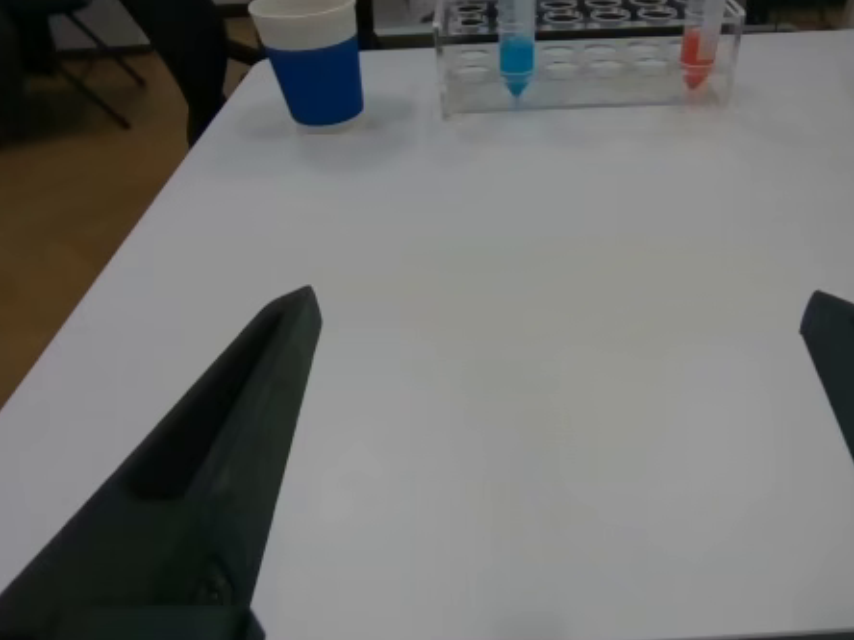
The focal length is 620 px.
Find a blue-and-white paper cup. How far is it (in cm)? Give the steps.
Pixel: (320, 98)
Opposite edges: (270, 61), (358, 54)
Size in pixels = sqrt((358 - 270)^2 + (61 - 54)^2) = 88 px
Actual size ≈ 6.5 cm
Depth = focal length * actual size / size in pixels = 620 * 6.5 / 88 = 45.8 cm
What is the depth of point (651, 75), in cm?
50.9
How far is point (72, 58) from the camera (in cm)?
272.6
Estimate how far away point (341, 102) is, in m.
0.490
